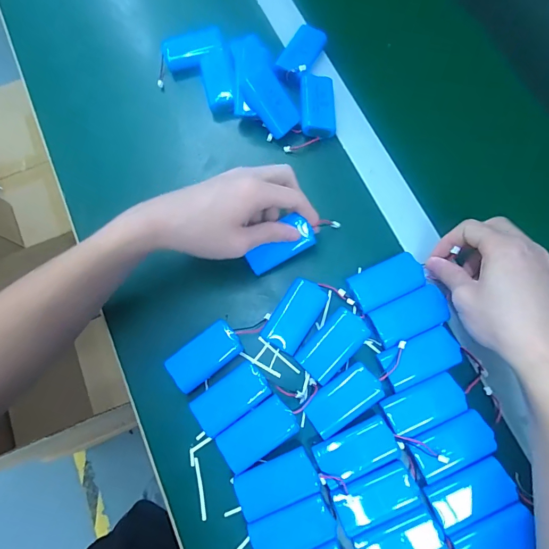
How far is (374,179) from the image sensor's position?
1.342ft

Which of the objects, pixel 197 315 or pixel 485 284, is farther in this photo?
pixel 197 315

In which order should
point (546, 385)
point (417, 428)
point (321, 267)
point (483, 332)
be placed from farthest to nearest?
point (321, 267), point (417, 428), point (483, 332), point (546, 385)

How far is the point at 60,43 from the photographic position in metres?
0.507

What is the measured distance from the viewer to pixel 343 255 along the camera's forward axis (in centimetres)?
39.2

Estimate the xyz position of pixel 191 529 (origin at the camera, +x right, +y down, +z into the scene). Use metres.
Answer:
(-0.072, 0.219, 0.331)

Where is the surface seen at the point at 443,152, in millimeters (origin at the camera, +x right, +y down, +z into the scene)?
(214, -154, 489)

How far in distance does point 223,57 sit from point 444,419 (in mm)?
429

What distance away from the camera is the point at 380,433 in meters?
0.331

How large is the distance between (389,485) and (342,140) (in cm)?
33.8

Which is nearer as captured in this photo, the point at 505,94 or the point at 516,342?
the point at 516,342

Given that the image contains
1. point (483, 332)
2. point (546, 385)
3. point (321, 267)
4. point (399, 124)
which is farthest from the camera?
point (399, 124)

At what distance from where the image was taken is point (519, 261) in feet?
0.940

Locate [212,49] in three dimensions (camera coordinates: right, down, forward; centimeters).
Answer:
(-6.9, -25.0, 42.7)

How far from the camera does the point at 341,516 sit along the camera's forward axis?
31.8 centimetres

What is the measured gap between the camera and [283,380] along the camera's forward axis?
0.360 metres

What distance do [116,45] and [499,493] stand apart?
0.670m

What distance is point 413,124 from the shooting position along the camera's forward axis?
0.495m

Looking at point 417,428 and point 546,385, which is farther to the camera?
point 417,428

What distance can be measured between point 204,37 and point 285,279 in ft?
0.973

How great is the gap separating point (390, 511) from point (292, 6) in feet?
1.841

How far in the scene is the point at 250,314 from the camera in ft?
1.259

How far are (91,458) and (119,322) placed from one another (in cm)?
83.8
